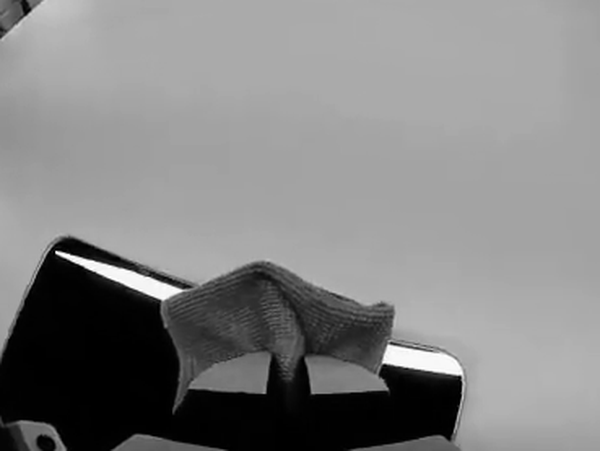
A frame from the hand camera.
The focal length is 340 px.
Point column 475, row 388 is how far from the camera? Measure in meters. Somewhere near 0.125 m.
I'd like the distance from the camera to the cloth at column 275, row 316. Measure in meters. Close to 0.115 m.
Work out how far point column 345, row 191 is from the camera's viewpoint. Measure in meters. Roughly 0.176 m.
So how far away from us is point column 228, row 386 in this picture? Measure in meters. Somewhere near 0.087 m.
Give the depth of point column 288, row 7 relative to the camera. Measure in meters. Depth: 0.279 m.
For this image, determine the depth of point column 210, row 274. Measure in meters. 0.159 m.
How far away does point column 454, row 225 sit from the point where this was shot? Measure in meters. Around 0.162 m.
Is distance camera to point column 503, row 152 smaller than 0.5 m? Yes.
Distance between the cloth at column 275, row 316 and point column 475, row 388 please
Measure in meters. Looks like 0.096 m.
